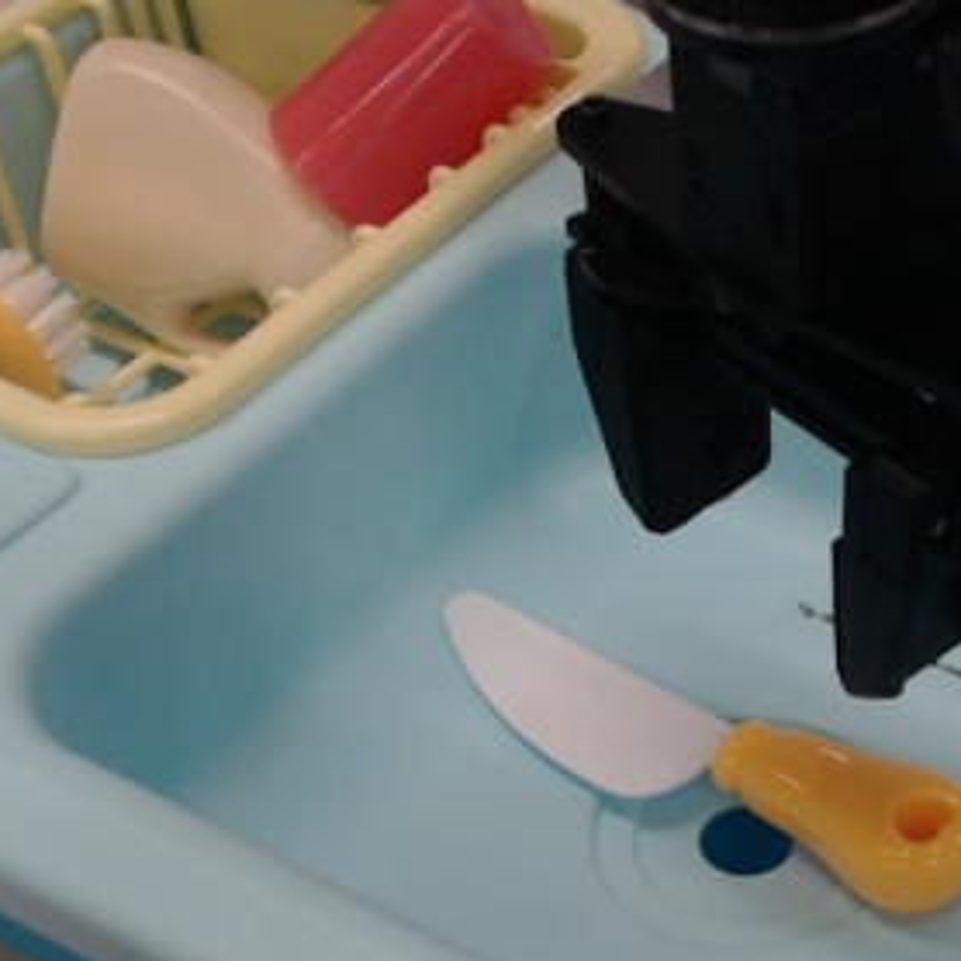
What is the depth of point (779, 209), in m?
0.28
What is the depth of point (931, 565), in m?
0.30
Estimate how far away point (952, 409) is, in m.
0.28
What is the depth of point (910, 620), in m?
0.30
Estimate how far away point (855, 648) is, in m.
0.32
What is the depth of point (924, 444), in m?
0.29
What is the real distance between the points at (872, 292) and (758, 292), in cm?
1.6
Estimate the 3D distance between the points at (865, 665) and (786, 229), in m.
0.07
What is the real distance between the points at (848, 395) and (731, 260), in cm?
2.6
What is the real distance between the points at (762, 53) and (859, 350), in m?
0.04
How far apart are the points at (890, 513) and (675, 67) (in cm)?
6.6
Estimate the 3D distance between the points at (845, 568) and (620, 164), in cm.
7.0
